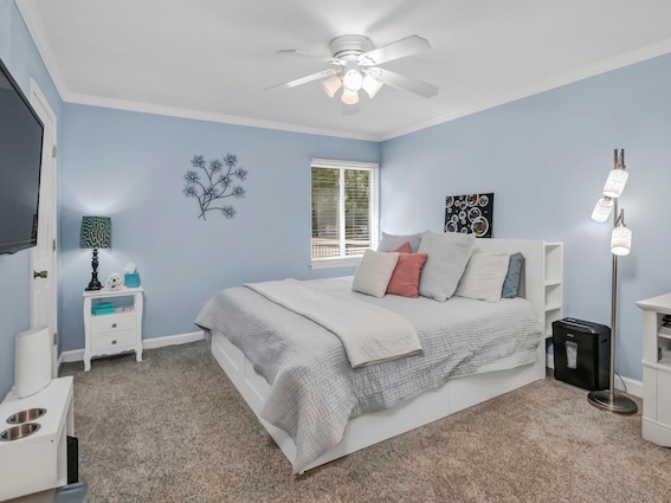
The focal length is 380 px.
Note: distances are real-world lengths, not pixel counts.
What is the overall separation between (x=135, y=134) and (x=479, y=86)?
3.27 m

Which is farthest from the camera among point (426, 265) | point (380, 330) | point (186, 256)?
point (186, 256)

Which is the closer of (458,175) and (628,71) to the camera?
(628,71)

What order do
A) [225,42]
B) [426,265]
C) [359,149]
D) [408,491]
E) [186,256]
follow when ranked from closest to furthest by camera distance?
1. [408,491]
2. [225,42]
3. [426,265]
4. [186,256]
5. [359,149]

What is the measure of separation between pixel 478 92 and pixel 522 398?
263 centimetres

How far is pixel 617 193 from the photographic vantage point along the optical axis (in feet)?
8.07

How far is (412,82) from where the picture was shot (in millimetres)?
2462

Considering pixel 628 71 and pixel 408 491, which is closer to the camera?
pixel 408 491

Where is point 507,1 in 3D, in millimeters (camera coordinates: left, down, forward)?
(-935, -1361, 2079)

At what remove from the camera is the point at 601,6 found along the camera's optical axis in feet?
6.96

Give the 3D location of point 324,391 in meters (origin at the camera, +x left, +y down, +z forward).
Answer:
(0.05, 0.68, 1.86)

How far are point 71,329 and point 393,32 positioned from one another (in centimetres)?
369

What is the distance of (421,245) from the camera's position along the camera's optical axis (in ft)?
11.8

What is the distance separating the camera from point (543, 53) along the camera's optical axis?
8.90 feet

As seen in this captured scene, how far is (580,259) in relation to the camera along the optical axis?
121 inches

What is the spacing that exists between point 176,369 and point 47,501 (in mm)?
2148

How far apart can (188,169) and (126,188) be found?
622mm

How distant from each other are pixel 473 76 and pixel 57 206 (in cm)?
371

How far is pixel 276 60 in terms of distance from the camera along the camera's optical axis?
2827 millimetres

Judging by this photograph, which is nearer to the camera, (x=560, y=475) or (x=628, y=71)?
(x=560, y=475)

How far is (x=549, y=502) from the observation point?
170cm

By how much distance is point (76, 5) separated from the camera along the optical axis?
2.14 metres

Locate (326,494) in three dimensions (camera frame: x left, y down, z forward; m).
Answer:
(0.04, 1.12, 1.78)
